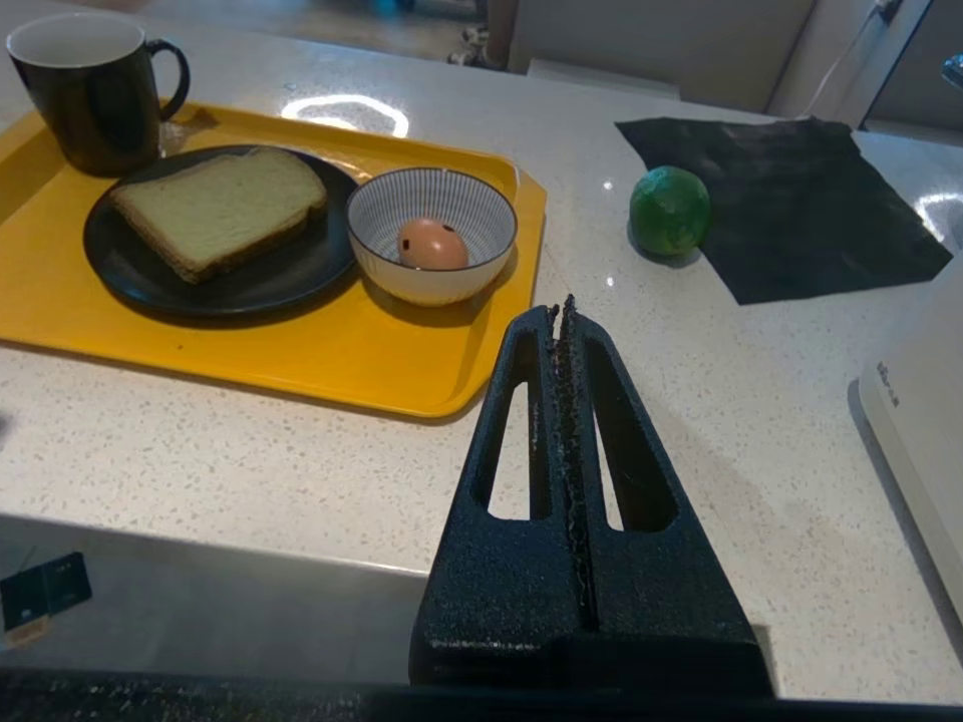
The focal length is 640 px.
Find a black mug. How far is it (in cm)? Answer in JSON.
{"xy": [89, 91], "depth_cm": 46.5}
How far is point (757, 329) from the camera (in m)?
0.491
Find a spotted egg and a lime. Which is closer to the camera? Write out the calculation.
Spotted egg: at (433, 244), depth ~ 44.4 cm
Lime: at (669, 210), depth ~ 49.8 cm
Comparison: 44.4 < 49.8
Closer to the camera: spotted egg
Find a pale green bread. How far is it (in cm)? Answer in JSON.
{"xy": [220, 212], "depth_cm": 47.4}
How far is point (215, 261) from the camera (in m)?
0.444
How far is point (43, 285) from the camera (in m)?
0.444
